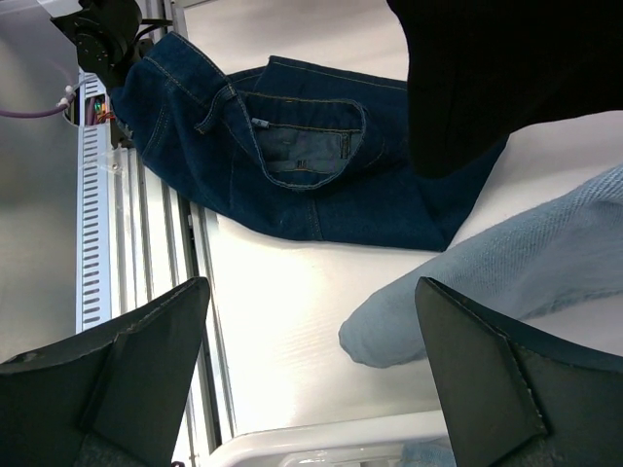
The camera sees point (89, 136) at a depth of 0.526 m.
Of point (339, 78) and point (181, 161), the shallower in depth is point (181, 161).
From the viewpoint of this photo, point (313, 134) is 0.479 m away.
